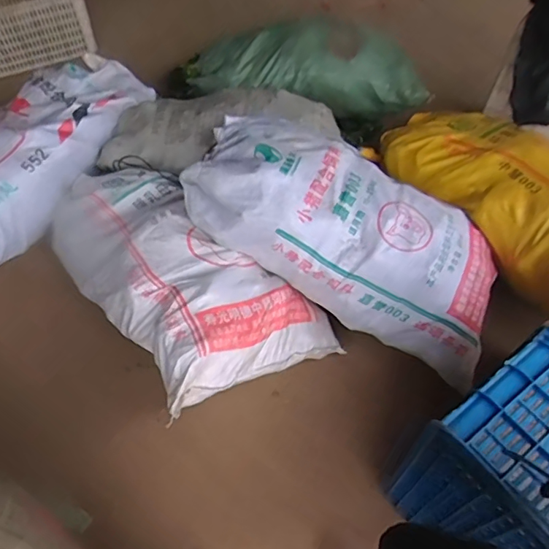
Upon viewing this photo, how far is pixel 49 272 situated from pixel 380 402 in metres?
1.367

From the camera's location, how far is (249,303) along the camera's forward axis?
1.242m

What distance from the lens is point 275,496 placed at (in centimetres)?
119.7

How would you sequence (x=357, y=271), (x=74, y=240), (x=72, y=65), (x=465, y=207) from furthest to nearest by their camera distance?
1. (x=72, y=65)
2. (x=74, y=240)
3. (x=465, y=207)
4. (x=357, y=271)

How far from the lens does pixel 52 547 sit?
2.666ft

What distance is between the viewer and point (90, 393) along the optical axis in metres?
1.396

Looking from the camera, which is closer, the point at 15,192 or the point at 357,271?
the point at 357,271

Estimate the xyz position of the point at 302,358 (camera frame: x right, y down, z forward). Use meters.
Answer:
(0.077, 0.230, 1.360)

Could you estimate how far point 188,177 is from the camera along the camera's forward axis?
1.318 metres

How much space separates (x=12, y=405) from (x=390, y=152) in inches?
67.87

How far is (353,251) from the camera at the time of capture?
125.4 cm

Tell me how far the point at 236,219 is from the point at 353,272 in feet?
1.060

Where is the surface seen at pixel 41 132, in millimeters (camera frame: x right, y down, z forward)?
(-733, -446, 1565)

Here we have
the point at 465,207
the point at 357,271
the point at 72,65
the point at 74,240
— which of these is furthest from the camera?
the point at 72,65

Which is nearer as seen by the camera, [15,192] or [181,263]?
[181,263]

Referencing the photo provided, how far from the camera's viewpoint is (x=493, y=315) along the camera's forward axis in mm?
1413

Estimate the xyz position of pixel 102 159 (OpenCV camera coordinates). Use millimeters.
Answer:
(-576, -385, 1667)

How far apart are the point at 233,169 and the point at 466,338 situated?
0.725 meters

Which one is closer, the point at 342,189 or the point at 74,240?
the point at 342,189

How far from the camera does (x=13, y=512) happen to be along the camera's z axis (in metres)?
0.815

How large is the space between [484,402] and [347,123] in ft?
5.316

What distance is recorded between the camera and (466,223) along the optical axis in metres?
1.372

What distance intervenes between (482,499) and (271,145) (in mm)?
938
